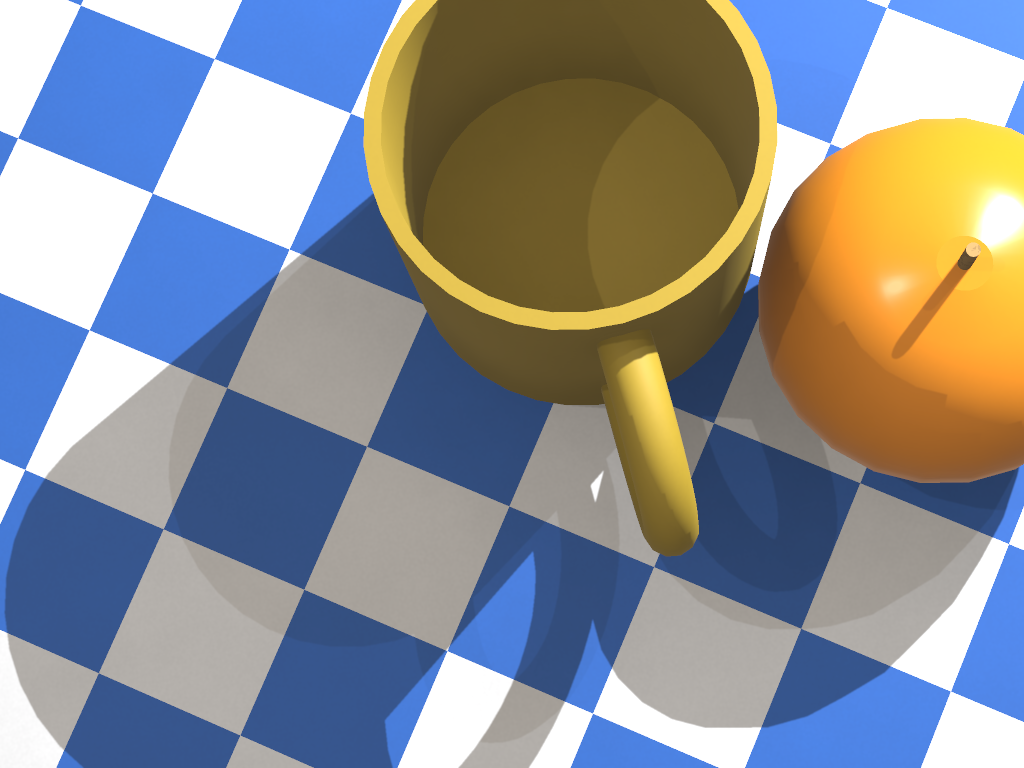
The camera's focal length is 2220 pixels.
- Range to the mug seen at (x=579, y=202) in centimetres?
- 45.0 cm.
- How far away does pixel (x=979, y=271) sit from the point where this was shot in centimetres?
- 38.3 cm.
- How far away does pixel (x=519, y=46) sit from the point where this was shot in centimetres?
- 42.8 cm.
